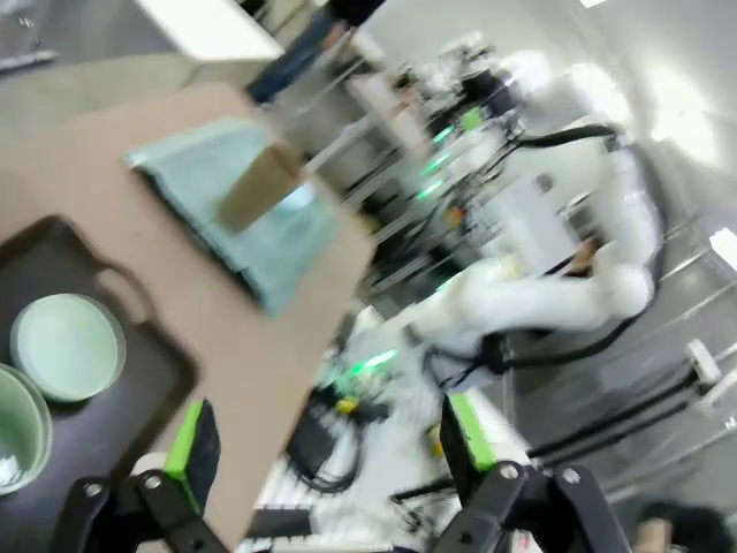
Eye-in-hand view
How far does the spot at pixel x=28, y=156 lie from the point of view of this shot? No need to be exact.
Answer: 437 mm
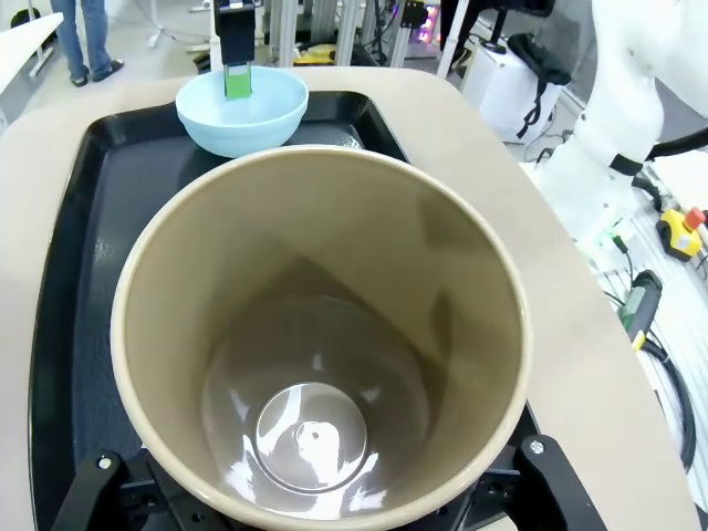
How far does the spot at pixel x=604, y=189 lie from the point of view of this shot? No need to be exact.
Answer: 462 mm
